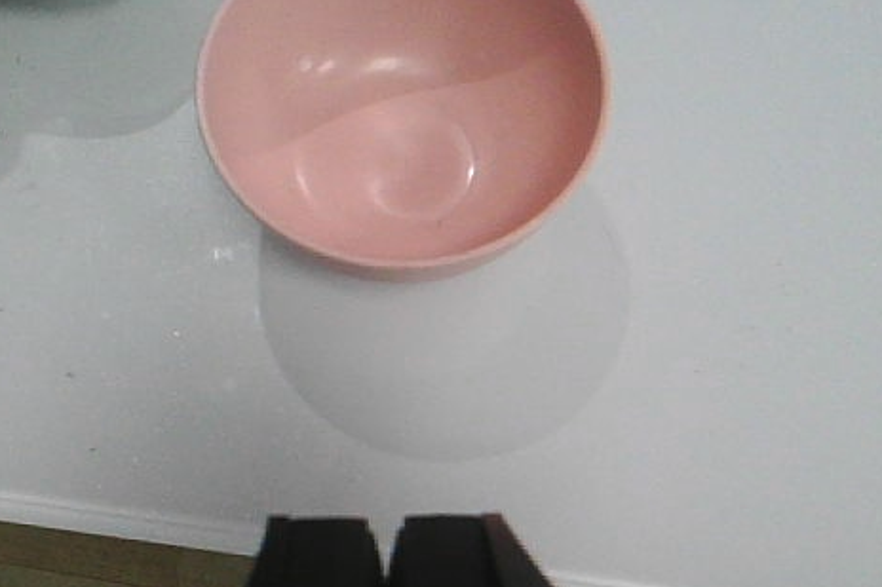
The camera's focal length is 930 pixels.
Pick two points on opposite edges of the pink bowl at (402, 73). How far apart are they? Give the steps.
Physical size ≈ 13.5 cm
Opposite edges: (198, 94), (605, 94)
Apparent size = 605 - 198 = 407 px
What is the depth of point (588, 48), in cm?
30.7
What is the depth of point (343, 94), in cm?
36.2
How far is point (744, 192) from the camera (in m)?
0.357
